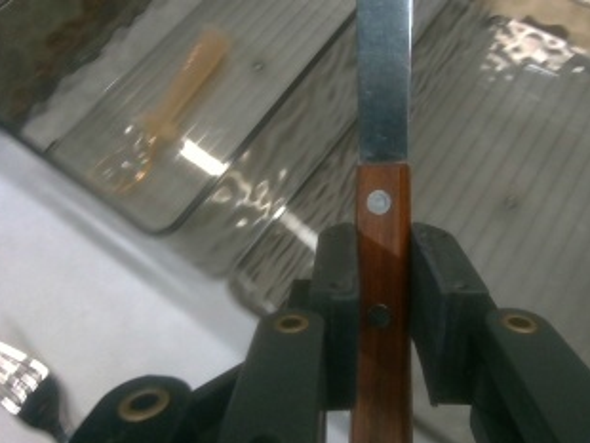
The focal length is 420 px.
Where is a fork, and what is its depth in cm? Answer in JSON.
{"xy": [12, 375], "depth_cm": 21.1}
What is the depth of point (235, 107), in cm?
26.4
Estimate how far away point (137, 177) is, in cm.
24.7
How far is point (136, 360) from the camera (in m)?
0.21
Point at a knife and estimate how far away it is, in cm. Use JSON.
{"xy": [381, 413], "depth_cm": 8.4}
